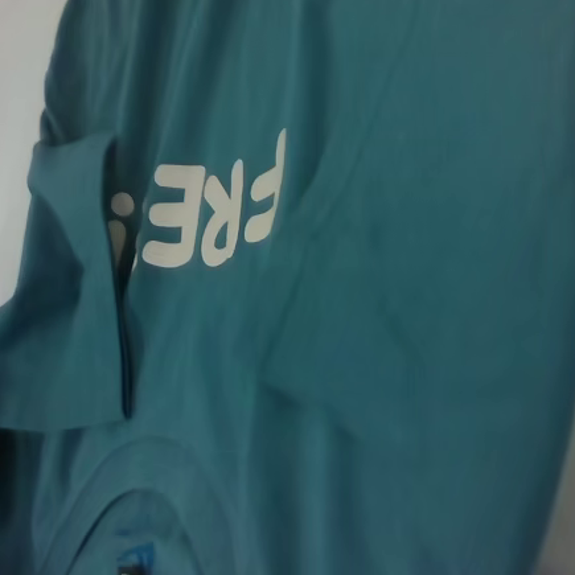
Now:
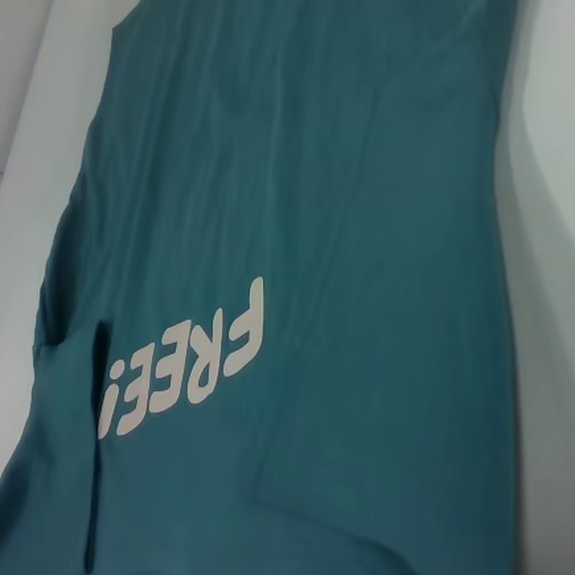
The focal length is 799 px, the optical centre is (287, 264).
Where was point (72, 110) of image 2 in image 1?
out of view
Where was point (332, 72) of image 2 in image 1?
out of view
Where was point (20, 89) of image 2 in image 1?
out of view
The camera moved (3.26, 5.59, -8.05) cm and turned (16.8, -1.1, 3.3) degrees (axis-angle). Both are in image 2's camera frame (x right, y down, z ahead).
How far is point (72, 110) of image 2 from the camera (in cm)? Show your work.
In image 1: out of view, so can't triangulate
Estimated depth ≈ 96.1 cm
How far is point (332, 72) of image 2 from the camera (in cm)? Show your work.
In image 1: out of view, so can't triangulate
Estimated depth ≈ 42.6 cm
